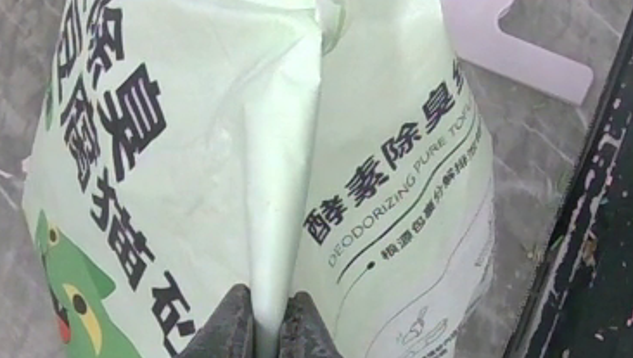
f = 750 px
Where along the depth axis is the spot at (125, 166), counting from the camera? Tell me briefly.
The spot at (125, 166) sits about 18.4 cm away.
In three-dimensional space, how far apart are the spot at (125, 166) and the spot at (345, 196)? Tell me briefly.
My estimate is 5.5 cm.
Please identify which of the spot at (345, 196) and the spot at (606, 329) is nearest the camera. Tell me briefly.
The spot at (345, 196) sits closer.
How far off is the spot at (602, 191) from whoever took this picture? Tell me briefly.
About 37.6 cm from the camera.
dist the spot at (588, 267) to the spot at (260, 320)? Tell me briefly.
It comes to 28.5 cm.
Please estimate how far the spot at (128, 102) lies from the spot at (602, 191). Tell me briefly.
My estimate is 27.3 cm.
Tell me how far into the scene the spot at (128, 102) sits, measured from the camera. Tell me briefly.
It's about 18.1 cm away.
